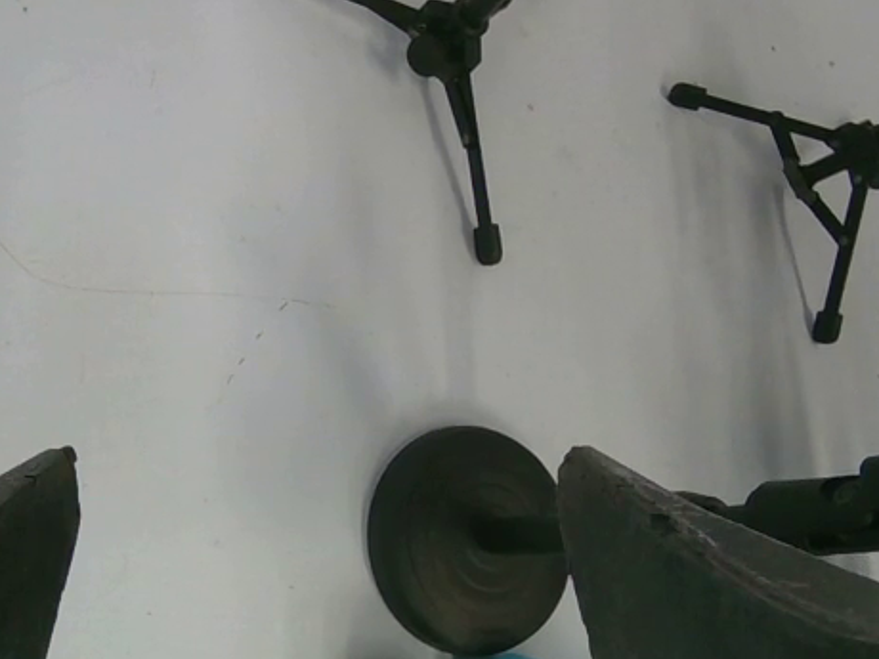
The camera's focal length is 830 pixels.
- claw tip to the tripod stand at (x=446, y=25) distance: 346 millimetres.
